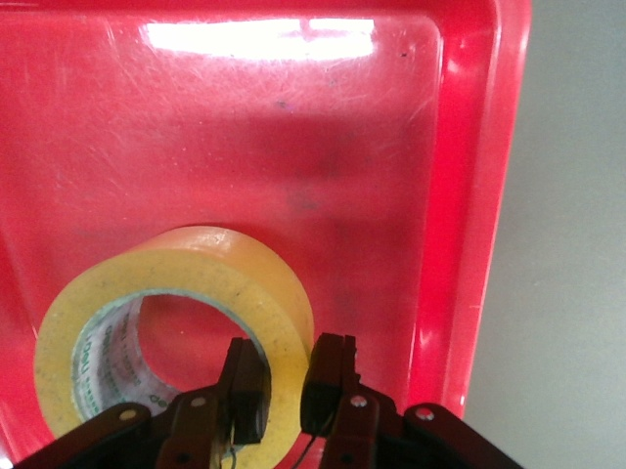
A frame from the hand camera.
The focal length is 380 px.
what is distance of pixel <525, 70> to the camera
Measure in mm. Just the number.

175

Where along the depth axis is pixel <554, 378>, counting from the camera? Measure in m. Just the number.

0.242

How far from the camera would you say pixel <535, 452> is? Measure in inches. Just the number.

10.5

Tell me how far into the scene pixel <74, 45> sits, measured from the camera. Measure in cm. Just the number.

16.1

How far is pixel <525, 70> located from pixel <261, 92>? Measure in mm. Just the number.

123

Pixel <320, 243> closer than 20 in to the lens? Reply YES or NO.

YES

